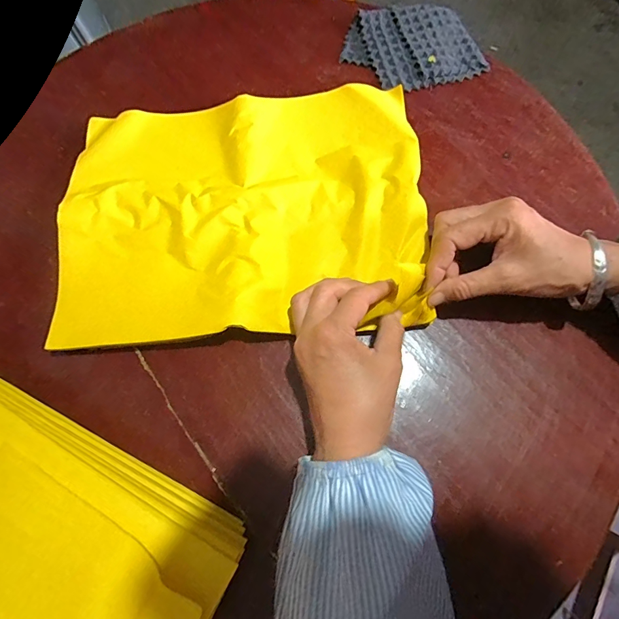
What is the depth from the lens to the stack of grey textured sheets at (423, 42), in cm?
43.2
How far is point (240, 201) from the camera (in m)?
0.346
